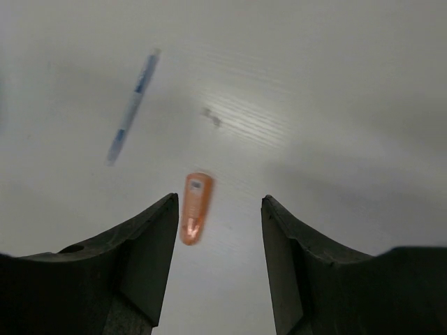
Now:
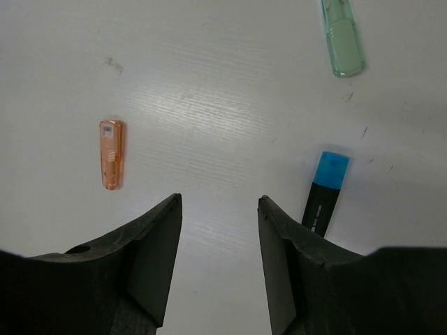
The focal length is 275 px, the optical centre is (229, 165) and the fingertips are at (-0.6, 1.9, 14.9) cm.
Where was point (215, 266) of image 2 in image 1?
out of view
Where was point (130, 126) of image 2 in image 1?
[218, 183]
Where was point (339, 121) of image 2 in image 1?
out of view
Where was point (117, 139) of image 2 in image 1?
[204, 196]
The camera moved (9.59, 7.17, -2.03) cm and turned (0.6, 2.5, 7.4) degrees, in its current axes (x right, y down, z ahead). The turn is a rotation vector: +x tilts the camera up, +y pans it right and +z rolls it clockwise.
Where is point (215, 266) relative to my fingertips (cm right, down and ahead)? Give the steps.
Match in image 1: out of view, so can't triangulate
Estimated depth ≈ 32.5 cm
Right of the camera = (x - centre x) · depth / focal length = (215 - 229) · 32.5 / 275 = -1.7 cm
Down from the camera = (y - centre y) · depth / focal length = (266 - 165) · 32.5 / 275 = 11.9 cm
From the fingertips = (right, down, depth) - fingertips = (-1.7, 11.9, 32.5) - (-0.6, 1.9, 14.9) = (-1.1, 10.0, 17.6) cm
Would the fingertips close on that exact spot? no
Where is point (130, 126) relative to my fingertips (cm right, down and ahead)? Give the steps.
Match in image 1: (218, 183)
Lens distortion: small
With the camera's turn undone = (218, 183) rotated by (-0.6, -2.5, -7.4) degrees = (209, 188)
Shift in x = 209 - 130 = 79 px
Pixels from centre = 209 - 229 = -20 px
Depth = (focal length · move right - pixels from centre · move ahead) / shift = (275 · 9.59 - (-20) · (-2.03)) / 79 = (2637.25 - 40.6) / 79 = 2596.65 / 79 = 32.9 cm
Right of the camera = (x - centre x) · depth / focal length = (130 - 229) · 32.9 / 275 = -11.8 cm
Down from the camera = (y - centre y) · depth / focal length = (126 - 165) · 32.9 / 275 = -4.7 cm
From the fingertips = (right, down, depth) - fingertips = (-11.8, -4.7, 32.9) - (-0.6, 1.9, 14.9) = (-11.2, -6.6, 18.0) cm
Would the fingertips close on that exact spot? no
